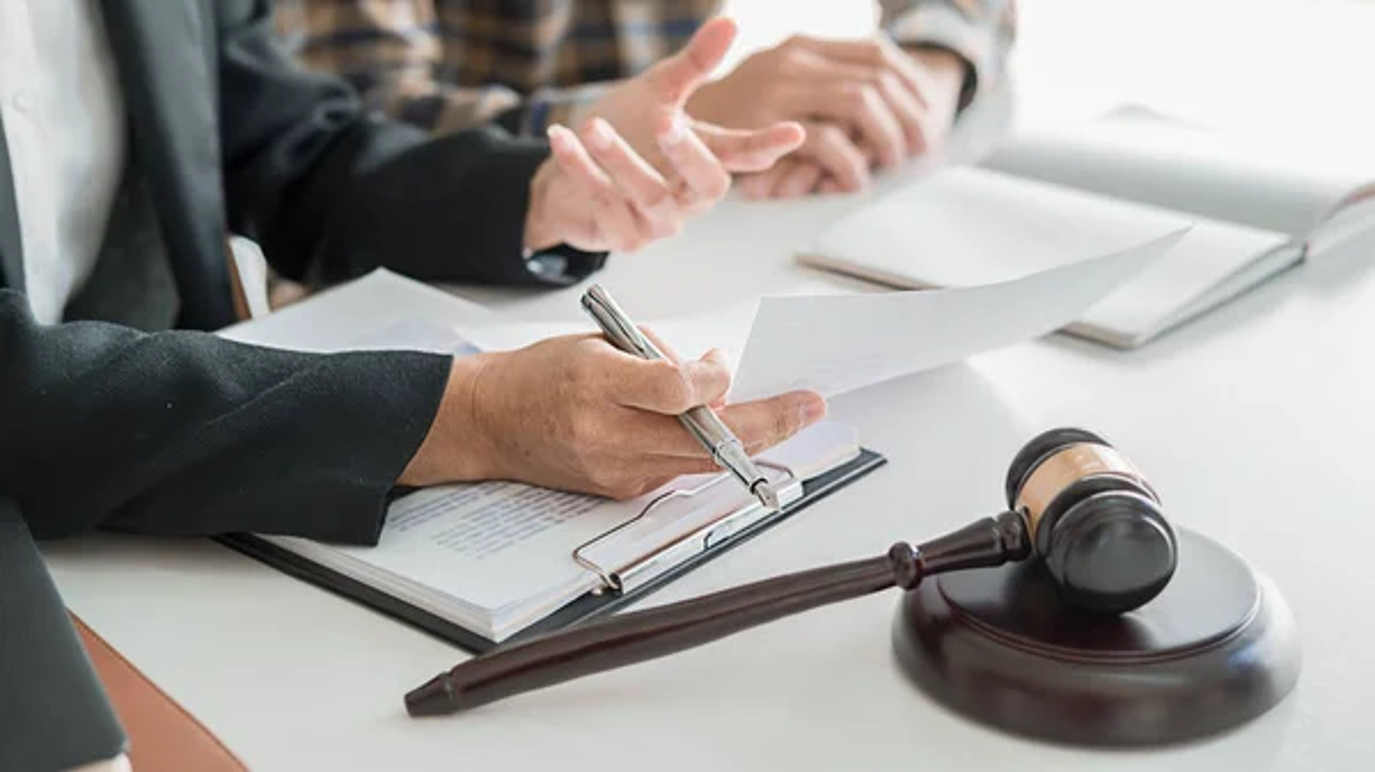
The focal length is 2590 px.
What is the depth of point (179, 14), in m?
0.993
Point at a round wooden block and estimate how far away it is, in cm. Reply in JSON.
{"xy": [1101, 658], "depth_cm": 66.5}
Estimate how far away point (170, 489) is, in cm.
77.4
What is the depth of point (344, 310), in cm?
92.4
